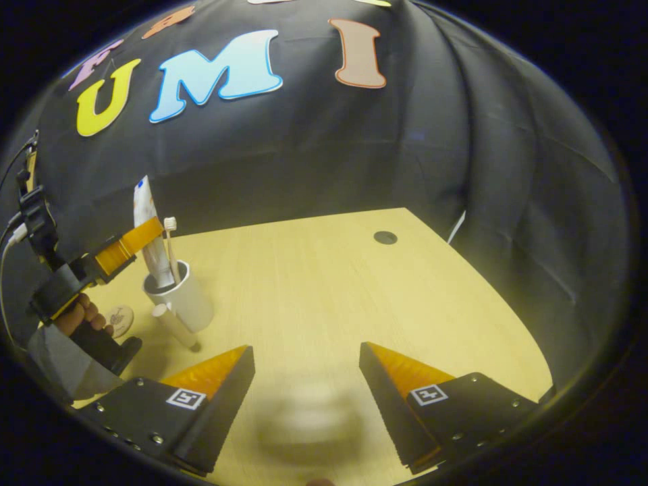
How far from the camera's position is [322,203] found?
0.575m

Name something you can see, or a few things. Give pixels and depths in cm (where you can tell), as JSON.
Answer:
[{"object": "toothbrush", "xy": [171, 246]}, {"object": "coaster", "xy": [119, 317]}, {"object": "cup", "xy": [181, 300], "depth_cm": 23.6}]

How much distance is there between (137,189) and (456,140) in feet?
2.649

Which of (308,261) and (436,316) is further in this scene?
(308,261)

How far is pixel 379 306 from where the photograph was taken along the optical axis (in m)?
0.325

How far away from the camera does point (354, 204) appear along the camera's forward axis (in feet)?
1.965

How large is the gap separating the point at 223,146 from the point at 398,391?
56.0cm

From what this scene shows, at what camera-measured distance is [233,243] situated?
48.9cm

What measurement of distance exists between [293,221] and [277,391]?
0.466 m

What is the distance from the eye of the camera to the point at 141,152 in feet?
1.210

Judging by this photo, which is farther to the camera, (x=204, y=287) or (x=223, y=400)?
(x=204, y=287)

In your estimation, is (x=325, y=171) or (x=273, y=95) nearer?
(x=273, y=95)

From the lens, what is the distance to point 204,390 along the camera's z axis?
2.77 inches

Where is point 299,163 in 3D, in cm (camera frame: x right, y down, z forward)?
(-5.7, -22.3, 49.8)

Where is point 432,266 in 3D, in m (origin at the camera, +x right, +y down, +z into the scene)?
(0.223, 0.052, 0.404)

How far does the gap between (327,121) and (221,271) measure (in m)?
0.461

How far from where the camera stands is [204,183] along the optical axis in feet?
1.525

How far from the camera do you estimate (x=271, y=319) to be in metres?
0.306
